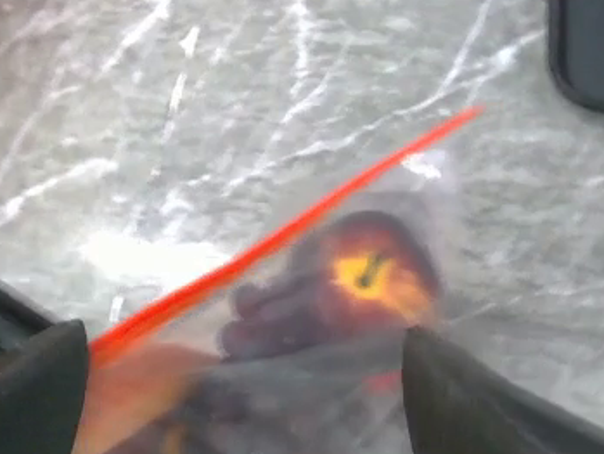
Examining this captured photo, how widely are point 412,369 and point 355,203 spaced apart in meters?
0.33

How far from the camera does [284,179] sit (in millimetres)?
486

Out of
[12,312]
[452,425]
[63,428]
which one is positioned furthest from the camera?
[12,312]

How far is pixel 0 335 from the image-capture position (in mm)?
187

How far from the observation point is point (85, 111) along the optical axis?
53.5 cm

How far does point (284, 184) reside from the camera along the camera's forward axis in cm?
48.5

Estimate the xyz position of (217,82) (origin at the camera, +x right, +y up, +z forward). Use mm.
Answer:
(-65, 109, 516)

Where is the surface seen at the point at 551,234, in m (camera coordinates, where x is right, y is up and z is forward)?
(0.158, -0.005, 0.440)

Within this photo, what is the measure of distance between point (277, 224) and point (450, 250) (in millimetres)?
119

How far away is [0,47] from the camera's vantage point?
1.863ft

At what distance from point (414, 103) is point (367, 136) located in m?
0.04

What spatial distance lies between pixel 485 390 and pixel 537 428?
1.5cm

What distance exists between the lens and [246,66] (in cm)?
51.4

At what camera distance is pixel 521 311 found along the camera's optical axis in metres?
0.43

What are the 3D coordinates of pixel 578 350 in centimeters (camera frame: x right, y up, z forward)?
(16.8, -7.6, 42.0)

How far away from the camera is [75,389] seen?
0.454ft

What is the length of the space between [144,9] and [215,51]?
0.08 m

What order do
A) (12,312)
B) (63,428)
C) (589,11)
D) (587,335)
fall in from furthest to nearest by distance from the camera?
1. (589,11)
2. (587,335)
3. (12,312)
4. (63,428)

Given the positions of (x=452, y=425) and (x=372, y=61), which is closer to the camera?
(x=452, y=425)

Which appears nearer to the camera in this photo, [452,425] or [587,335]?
[452,425]

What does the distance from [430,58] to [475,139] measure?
6.8cm

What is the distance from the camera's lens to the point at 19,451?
0.11 m

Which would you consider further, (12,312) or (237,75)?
(237,75)
